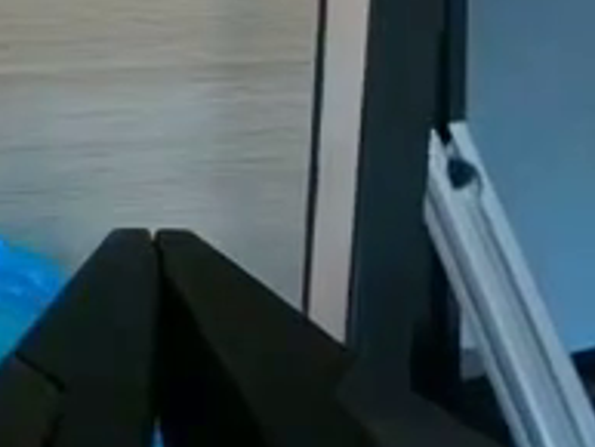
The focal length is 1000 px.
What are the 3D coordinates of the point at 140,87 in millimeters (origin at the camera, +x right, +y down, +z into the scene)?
(-27, -23, 168)

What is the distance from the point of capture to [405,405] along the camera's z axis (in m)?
0.073

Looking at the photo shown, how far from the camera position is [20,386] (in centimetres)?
6.8

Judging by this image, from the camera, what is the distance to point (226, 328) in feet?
0.271

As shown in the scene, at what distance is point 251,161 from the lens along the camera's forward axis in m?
0.182

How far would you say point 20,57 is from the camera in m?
0.157

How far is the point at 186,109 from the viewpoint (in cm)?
17.3

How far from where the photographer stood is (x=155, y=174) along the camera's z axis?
0.176 meters

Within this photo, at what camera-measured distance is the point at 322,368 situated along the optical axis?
0.077m

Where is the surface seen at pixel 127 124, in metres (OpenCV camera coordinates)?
(-0.029, -0.017, 0.170)

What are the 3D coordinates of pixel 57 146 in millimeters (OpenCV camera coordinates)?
(-41, -13, 166)

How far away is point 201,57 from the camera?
0.170 meters
